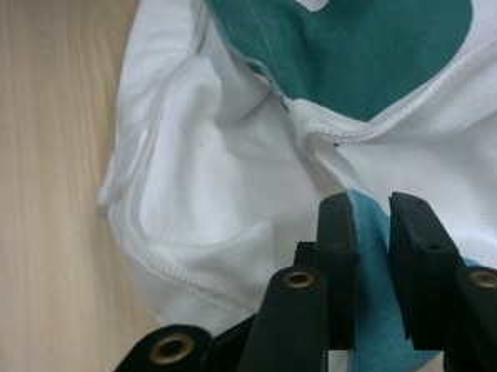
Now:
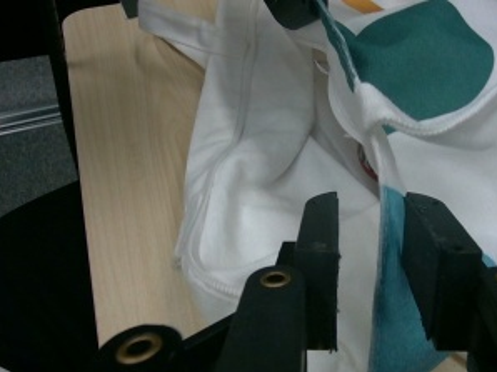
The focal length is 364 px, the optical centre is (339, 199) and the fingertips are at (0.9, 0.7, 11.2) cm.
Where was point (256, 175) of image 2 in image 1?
[219, 108]
